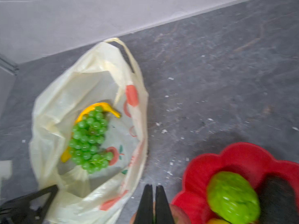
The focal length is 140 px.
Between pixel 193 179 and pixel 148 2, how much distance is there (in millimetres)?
495

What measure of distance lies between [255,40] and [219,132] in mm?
262

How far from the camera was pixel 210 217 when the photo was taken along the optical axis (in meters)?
0.253

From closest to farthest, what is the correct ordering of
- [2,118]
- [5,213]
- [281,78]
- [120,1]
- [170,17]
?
1. [5,213]
2. [281,78]
3. [120,1]
4. [170,17]
5. [2,118]

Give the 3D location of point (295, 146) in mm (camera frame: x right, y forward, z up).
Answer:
(287, 254, -64)

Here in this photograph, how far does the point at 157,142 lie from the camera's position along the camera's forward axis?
33.1 centimetres

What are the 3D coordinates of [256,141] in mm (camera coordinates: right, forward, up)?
(225, 275, -58)

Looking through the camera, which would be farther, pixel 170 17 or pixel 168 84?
pixel 170 17

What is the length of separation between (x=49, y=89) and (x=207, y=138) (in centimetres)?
35.8

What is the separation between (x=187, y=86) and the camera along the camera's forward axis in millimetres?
361

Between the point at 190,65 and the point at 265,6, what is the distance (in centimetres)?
27.7

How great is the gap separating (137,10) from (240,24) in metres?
0.321

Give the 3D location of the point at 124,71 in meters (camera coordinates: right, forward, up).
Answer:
(-0.048, 0.271, 0.075)

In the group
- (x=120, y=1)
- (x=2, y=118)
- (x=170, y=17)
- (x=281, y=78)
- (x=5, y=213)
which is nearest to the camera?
(x=5, y=213)

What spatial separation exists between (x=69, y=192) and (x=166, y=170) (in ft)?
0.774

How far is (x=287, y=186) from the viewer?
20.2 cm

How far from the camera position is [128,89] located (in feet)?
0.870

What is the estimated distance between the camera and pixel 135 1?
1.437 ft

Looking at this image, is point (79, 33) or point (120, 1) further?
point (79, 33)

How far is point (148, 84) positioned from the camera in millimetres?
398

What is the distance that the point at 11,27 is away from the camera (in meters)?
0.502

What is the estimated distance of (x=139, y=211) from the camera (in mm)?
69

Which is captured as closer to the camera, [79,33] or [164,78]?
[164,78]
